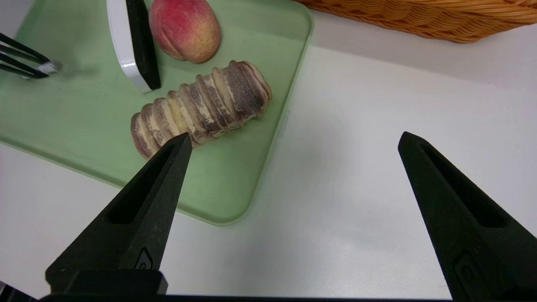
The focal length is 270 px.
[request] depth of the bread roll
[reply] approximately 26.9 centimetres
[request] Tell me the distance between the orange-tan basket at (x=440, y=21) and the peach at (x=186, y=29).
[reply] approximately 24.7 centimetres
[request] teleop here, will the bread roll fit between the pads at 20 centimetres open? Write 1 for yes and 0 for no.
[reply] 1
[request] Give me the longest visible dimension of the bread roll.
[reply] approximately 14.7 centimetres
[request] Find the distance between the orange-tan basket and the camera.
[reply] approximately 25.9 centimetres
